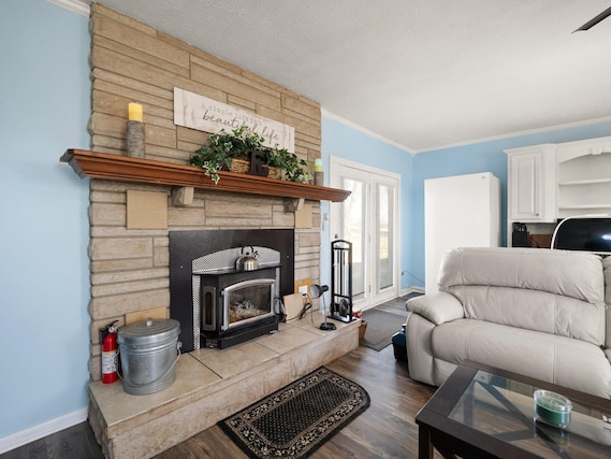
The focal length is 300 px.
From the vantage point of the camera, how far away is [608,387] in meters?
1.62

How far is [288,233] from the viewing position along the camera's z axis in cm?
293

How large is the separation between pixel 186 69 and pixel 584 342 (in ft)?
10.8

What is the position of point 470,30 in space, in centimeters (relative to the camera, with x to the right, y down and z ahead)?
(115, -139, 212)

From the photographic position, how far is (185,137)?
2201 mm

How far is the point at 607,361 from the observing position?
173cm

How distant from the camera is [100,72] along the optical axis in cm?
179

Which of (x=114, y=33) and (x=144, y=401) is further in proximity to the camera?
(x=114, y=33)

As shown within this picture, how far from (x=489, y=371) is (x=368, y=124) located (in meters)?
3.23

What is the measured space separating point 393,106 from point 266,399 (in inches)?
126

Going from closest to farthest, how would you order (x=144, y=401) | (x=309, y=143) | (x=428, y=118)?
(x=144, y=401)
(x=309, y=143)
(x=428, y=118)

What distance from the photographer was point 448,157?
16.8ft

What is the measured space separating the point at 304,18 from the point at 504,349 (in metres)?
2.49

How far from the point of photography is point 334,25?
2.03 m

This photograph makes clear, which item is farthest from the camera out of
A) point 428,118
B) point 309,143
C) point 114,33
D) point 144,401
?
point 428,118

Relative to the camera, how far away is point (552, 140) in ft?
13.9

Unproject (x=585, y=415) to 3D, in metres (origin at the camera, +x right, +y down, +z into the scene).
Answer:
(1.14, 0.76, 1.26)

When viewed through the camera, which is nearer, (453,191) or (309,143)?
(309,143)

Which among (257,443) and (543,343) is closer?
(257,443)

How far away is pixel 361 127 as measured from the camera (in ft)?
13.5

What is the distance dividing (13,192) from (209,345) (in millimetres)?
1523

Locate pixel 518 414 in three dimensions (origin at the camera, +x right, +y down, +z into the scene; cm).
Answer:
(89, 78, 129)

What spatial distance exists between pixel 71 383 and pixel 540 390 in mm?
2485
